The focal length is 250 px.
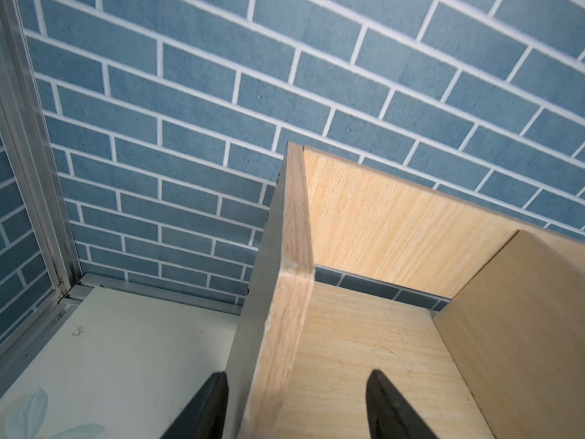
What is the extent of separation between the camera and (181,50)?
0.300 m

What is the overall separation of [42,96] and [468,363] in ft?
1.836

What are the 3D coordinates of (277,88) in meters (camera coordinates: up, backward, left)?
(0.153, -0.316, 0.018)

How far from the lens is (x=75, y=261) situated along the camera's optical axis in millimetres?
465

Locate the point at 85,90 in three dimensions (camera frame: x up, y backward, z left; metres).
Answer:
(0.154, -0.326, 0.263)

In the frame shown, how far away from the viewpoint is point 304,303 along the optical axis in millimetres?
71

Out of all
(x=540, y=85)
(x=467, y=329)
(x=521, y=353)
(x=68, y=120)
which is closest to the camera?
(x=521, y=353)

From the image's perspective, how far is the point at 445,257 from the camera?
0.210 m

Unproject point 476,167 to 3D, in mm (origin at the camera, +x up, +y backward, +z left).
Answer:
(71, -358, -272)

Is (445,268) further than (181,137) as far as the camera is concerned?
No

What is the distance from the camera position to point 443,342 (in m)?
0.230

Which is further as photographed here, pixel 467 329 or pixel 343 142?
pixel 343 142

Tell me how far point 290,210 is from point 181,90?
30.5cm

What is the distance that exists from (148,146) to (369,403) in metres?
0.393

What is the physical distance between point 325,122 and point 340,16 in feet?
0.345

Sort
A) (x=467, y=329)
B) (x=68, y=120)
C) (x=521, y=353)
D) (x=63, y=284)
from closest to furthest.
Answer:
(x=521, y=353)
(x=467, y=329)
(x=68, y=120)
(x=63, y=284)

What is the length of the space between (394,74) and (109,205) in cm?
46.2

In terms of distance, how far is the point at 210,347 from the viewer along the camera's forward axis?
421mm

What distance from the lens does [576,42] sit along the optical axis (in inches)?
10.97

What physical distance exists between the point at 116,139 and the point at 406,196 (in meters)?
0.386

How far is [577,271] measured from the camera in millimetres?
154

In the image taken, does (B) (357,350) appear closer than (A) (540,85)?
Yes

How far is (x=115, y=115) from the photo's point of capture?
34.0 cm
